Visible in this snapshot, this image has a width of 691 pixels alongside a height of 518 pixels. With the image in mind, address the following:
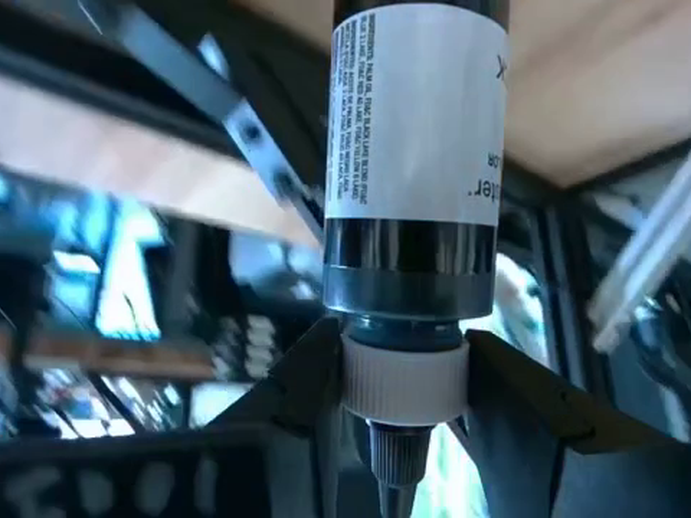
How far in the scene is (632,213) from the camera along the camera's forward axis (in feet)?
0.90

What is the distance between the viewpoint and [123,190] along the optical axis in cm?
26.9

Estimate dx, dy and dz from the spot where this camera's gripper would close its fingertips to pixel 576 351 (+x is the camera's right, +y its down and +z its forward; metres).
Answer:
(0.116, 0.032, 0.148)

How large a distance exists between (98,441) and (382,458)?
71mm

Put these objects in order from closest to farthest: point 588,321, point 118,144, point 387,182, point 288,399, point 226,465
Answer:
point 226,465 → point 288,399 → point 387,182 → point 118,144 → point 588,321

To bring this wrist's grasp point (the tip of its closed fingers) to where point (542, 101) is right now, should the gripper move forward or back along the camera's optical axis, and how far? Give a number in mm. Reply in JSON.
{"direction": "forward", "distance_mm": 91}

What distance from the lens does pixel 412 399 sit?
0.294ft

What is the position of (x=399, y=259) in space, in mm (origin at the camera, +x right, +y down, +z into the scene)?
(10, 0, 88)

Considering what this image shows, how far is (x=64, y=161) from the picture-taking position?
0.24 metres

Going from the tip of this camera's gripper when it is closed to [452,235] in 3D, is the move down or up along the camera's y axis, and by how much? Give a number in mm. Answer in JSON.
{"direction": "up", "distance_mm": 25}

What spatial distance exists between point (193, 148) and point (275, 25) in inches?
3.49

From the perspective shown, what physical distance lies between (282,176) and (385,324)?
0.08m

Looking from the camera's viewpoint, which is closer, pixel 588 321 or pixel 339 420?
pixel 339 420

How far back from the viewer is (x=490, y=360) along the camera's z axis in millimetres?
88

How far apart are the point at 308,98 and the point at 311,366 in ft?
0.37

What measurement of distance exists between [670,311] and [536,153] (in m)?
0.25

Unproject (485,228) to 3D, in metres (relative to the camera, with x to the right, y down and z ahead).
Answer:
(0.028, -0.006, 0.092)

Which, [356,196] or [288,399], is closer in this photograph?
[288,399]

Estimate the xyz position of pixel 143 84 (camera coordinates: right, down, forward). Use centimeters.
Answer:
(-8.0, -7.0, 19.0)

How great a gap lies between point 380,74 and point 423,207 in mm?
26

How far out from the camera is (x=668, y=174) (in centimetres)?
24.6

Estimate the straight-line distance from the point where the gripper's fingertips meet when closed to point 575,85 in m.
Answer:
0.15

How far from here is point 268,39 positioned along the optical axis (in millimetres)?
158

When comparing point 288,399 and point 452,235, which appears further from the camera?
point 452,235

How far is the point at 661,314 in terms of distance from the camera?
38.8cm

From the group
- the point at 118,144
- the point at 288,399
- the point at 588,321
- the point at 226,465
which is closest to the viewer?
the point at 226,465

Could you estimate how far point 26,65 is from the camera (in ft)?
0.58
